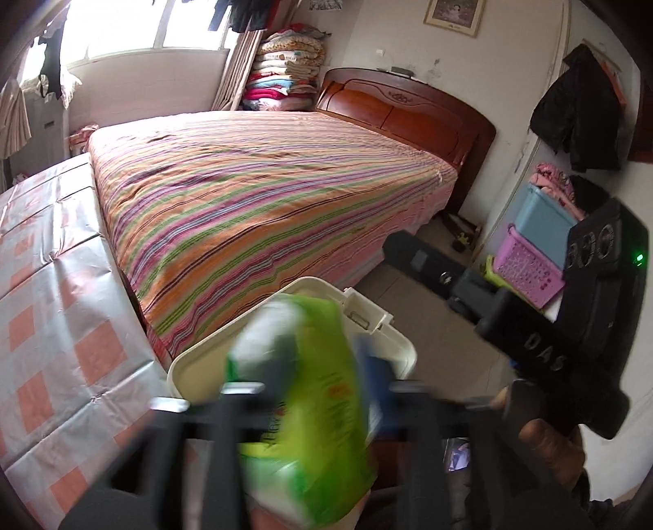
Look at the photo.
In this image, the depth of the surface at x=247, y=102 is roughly 2.13 m.
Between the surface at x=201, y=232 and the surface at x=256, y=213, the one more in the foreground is the surface at x=201, y=232.
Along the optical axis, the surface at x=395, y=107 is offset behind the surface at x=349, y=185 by 1.12 m.
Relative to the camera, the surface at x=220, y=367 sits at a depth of 0.22 m.
